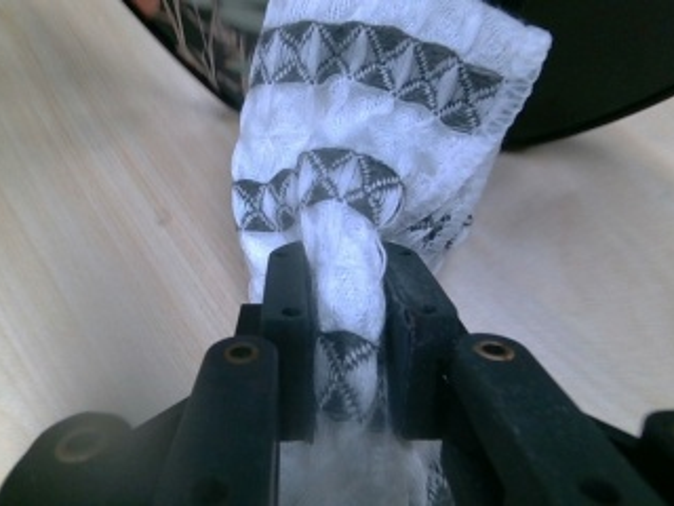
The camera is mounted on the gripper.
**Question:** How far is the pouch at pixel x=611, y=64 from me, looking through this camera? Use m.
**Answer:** 0.128 m

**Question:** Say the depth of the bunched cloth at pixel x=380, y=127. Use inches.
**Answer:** 3.9 in

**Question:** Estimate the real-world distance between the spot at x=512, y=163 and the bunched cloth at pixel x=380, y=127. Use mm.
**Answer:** 78 mm

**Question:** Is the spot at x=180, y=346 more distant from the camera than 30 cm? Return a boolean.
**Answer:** False

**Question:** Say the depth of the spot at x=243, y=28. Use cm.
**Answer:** 13.2 cm

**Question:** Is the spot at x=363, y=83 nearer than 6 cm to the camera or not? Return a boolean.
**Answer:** False

